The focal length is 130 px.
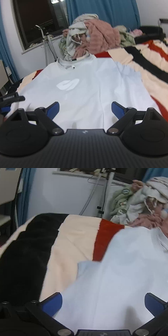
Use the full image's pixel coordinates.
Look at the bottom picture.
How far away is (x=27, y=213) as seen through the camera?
65.00 inches

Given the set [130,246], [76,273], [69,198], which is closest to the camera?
[76,273]

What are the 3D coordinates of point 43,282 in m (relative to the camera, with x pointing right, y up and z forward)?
(-0.066, -0.048, 0.204)

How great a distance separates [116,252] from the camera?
1.063 ft

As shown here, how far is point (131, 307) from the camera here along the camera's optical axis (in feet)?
0.626

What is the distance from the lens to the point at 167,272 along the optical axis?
308mm

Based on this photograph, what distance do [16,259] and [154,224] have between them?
1.097 meters

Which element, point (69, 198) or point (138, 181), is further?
point (69, 198)

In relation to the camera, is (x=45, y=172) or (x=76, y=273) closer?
(x=76, y=273)

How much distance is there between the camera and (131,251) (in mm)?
345

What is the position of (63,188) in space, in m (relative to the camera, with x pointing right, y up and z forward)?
(-0.269, 0.777, 1.498)

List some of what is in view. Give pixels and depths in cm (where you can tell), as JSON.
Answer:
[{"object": "chair", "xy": [4, 191], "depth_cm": 88.7}, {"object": "shirt", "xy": [138, 281]}]

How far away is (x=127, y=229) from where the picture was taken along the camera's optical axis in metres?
0.407

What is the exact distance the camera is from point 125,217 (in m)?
1.101

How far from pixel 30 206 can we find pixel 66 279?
5.622ft

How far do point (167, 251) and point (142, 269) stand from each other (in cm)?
19.5

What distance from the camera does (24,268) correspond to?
0.696 feet

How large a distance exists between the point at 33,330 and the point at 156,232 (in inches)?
18.56
